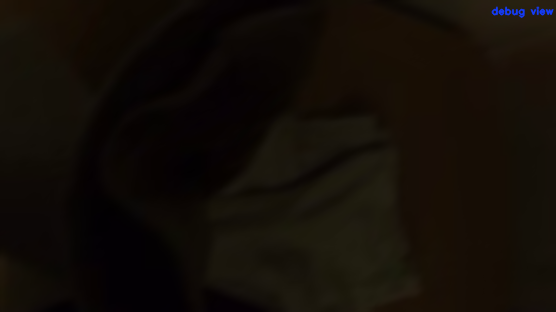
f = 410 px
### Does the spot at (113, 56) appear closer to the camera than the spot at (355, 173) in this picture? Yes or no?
Yes

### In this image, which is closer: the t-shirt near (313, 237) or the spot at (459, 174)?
The t-shirt near (313, 237)

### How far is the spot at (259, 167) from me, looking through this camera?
14.4 inches

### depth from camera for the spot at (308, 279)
15.4 inches

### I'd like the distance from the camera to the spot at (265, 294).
14.1 inches

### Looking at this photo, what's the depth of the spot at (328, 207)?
16.2 inches

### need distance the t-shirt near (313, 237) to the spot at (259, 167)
3.6 inches

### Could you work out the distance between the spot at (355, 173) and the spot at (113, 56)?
10.6 inches

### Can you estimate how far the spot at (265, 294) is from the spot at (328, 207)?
4.3 inches

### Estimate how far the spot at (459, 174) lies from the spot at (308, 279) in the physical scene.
14.3 inches

